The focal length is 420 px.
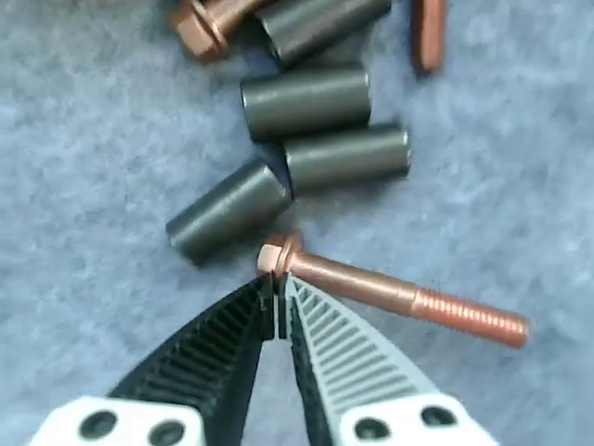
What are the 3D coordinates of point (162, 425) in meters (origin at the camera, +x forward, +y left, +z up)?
(0.069, 0.021, -0.034)

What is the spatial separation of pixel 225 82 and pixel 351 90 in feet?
0.112

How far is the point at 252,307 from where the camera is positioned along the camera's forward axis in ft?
0.356

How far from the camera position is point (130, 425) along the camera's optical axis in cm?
6.8

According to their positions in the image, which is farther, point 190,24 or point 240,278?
point 240,278

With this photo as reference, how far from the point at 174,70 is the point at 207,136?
0.019 metres

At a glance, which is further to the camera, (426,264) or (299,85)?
(426,264)

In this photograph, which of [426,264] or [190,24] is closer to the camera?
[190,24]

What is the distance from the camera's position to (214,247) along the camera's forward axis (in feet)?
0.372

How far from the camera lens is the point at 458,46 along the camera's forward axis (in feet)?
0.382

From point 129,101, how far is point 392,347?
0.090 meters

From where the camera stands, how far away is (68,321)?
0.126 meters

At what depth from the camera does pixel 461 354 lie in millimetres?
139

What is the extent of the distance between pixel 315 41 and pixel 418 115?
1.47 inches

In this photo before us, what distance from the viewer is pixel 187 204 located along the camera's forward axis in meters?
0.119

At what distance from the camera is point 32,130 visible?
0.112m

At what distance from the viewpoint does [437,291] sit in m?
0.122

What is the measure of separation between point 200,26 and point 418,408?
0.310ft

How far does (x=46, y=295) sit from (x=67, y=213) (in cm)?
2.6

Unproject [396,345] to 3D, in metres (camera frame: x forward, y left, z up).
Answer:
(0.137, -0.034, -0.041)

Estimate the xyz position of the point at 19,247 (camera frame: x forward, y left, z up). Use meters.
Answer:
(0.120, 0.077, -0.008)
